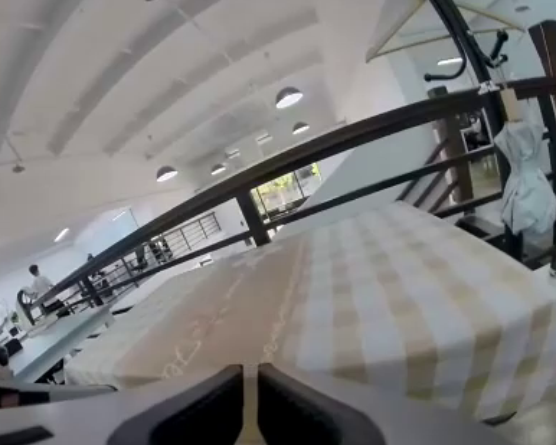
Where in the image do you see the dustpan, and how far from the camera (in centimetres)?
Not in the image

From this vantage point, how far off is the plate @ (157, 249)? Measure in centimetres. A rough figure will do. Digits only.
Not in the image

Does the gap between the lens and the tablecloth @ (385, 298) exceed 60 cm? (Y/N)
N

